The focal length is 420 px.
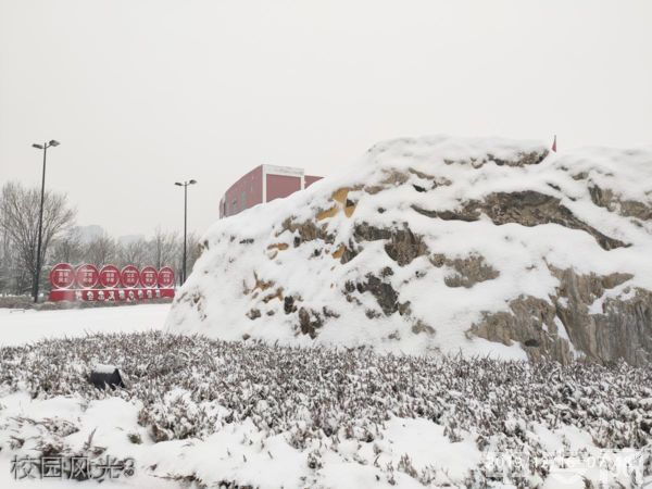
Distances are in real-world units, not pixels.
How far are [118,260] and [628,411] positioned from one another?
72.3 metres

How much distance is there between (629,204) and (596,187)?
550mm

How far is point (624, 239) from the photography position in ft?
21.3

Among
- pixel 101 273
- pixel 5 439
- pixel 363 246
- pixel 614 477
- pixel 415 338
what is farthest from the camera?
pixel 101 273

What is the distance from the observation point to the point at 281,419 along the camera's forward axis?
3.44 meters

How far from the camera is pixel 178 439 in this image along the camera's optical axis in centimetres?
336

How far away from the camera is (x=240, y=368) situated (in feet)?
16.5

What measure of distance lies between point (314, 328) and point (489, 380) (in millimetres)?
3233

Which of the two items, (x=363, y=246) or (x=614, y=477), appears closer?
(x=614, y=477)

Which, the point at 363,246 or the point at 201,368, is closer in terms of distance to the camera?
the point at 201,368

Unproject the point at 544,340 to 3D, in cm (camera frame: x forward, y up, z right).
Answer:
(578, -132, 300)

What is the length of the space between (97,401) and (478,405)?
3560 mm

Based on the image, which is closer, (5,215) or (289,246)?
(289,246)

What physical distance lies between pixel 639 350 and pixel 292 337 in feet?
16.3

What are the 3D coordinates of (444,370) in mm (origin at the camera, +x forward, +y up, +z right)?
(4715, -1404, 1331)

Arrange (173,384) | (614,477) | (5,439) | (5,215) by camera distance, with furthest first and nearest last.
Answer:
(5,215) > (173,384) > (5,439) > (614,477)

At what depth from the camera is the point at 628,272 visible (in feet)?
19.7

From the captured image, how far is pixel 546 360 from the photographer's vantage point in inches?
218

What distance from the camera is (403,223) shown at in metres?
7.22

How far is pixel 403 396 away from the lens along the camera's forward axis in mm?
3869

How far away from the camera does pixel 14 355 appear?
606 cm

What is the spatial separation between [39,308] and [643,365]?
25.1m

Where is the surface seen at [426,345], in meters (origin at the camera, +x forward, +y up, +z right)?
(5.99, -1.43, 1.43)
